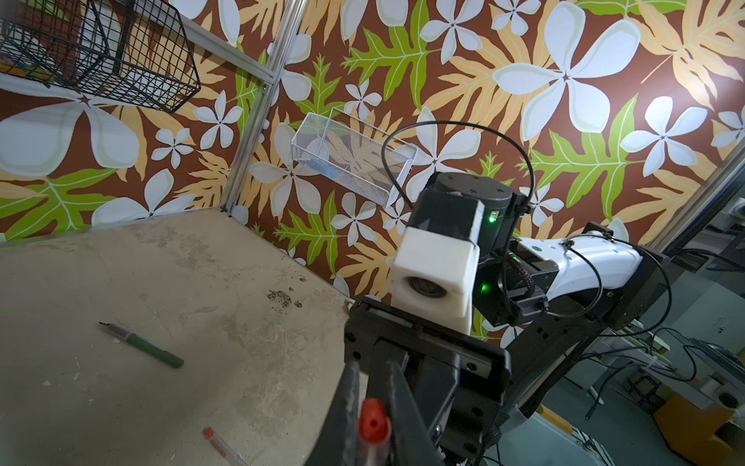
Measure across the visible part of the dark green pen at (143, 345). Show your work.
Real size: about 13.0 cm
Opposite edges: (99, 322), (182, 365)
Apparent size = sqrt((182 - 99)^2 + (365 - 322)^2) = 93 px
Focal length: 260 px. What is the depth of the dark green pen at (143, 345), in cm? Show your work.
Distance = focal length * real size / apparent size = 260 * 13.0 / 93 = 36.3 cm
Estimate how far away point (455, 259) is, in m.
0.105
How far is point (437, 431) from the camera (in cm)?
13.3
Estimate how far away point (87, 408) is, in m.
0.290
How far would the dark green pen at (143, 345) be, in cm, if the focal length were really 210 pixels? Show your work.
Distance = focal length * real size / apparent size = 210 * 13.0 / 93 = 29.4 cm
